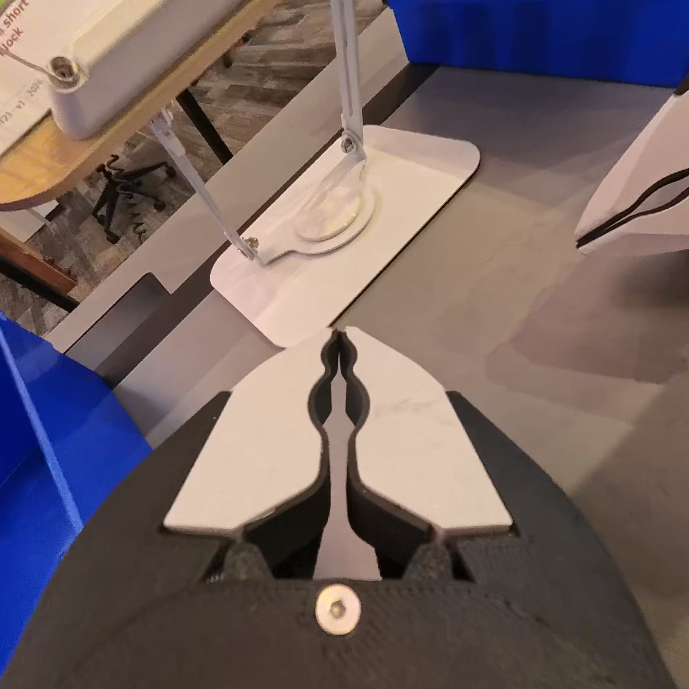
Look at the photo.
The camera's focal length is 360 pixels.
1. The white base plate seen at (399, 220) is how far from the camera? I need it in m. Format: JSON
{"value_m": 0.287}
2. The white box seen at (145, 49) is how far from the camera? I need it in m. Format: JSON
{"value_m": 0.154}
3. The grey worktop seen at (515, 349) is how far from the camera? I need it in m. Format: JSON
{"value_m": 0.202}
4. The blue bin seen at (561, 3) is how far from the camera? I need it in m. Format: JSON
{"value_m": 0.261}
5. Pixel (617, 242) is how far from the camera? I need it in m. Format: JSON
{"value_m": 0.158}
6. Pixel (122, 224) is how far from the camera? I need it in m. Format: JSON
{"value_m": 2.484}
